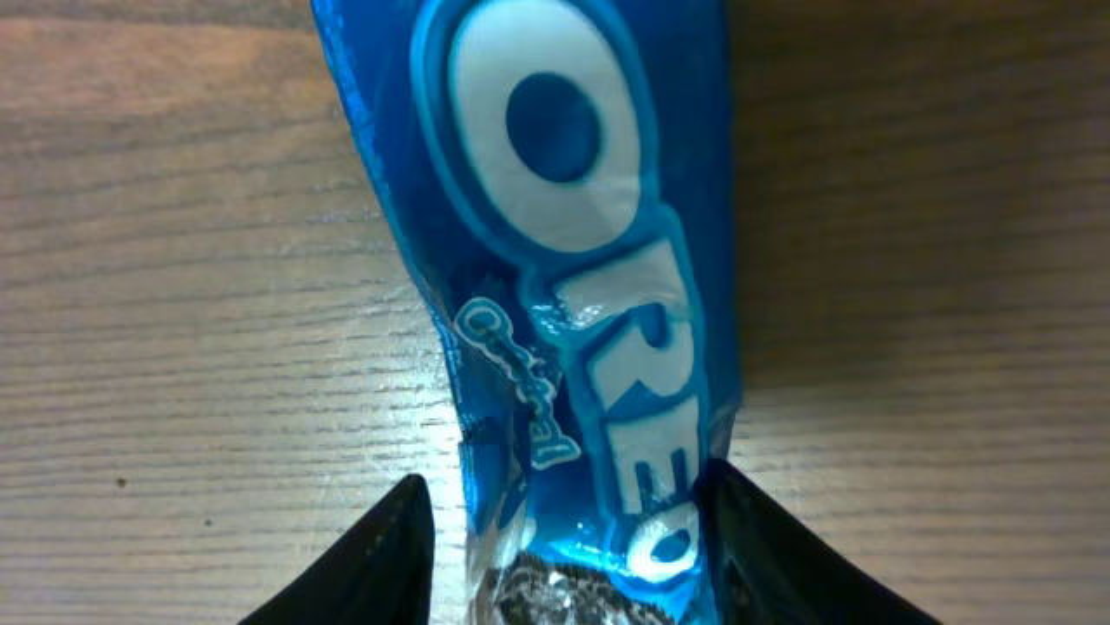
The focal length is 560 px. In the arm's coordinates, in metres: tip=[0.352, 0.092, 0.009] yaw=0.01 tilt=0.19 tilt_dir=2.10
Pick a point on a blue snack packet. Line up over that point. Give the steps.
Blue snack packet: at (538, 106)
Spot straight below the gripper: (548, 516)
Offset right in the image ~ 0.001 m
Offset up in the image ~ 0.064 m
Image right, in the arm's axes = (cos(yaw), sin(yaw)) = (cos(0.01), sin(0.01)) = (1.000, 0.010)
Image up, in the arm's axes = (-sin(yaw), cos(yaw)) = (-0.010, 1.000)
Move = offset right * image right + offset up * image up = 0.001 * (1.000, 0.010) + 0.064 * (-0.010, 1.000) = (0.000, 0.064) m
Goal = tip + move = (0.352, 0.092) + (0.000, 0.064) = (0.352, 0.156) m
Distance to move = sqrt(0.000**2 + 0.064**2) = 0.064 m
Lined up already (within 0.02 m)? 0.064 >= 0.02, so no
